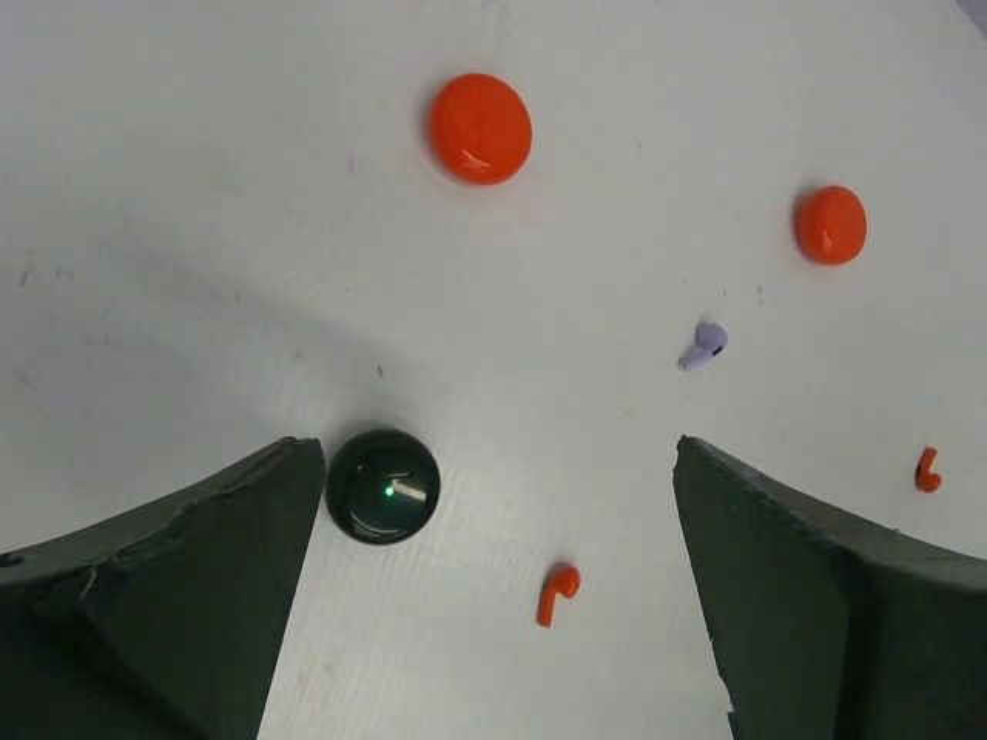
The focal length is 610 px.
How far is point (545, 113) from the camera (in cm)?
30.0
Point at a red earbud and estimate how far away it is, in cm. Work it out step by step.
Position in the image: (557, 591)
Opposite edges: (541, 624), (571, 565)
Size in the image = sqrt((571 - 541)**2 + (624 - 565)**2) = 66 px
Real size ~ 3.2 cm
Depth = focal length * real size / size in the image = 610 * 3.2 / 66 = 29.6 cm
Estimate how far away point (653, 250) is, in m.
0.329
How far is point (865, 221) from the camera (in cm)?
37.5
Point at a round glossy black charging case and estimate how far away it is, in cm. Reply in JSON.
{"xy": [383, 486], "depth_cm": 24.8}
